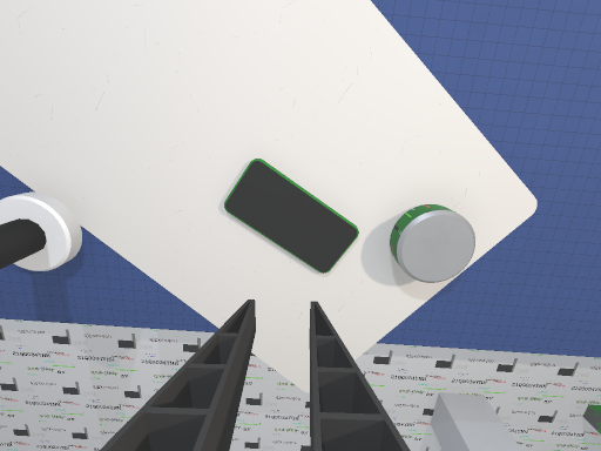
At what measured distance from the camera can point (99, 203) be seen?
34.2cm

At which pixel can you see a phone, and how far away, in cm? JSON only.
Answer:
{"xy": [290, 216], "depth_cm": 33.8}

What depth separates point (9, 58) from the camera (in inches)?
11.68

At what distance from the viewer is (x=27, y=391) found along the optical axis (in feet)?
5.16

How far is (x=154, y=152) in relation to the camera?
324 millimetres

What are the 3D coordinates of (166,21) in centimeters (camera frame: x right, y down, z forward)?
(-12.9, -19.6, 28.8)

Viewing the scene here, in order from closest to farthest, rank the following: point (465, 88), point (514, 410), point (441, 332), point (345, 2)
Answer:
point (345, 2) < point (465, 88) < point (441, 332) < point (514, 410)

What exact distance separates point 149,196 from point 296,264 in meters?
0.19

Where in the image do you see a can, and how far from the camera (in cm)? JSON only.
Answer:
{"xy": [432, 243], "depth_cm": 31.9}

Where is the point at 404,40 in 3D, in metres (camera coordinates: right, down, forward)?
(0.102, -0.181, 0.294)

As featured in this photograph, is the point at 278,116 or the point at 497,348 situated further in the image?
the point at 497,348

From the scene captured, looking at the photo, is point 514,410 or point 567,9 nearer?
point 567,9

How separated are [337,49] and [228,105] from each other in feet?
0.40

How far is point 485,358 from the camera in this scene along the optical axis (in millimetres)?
1513

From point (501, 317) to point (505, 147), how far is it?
0.22 meters

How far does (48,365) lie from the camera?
1522mm

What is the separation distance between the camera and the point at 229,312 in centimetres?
38.5

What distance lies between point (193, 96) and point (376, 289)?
303 mm

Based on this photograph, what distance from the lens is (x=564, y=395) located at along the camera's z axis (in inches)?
62.40
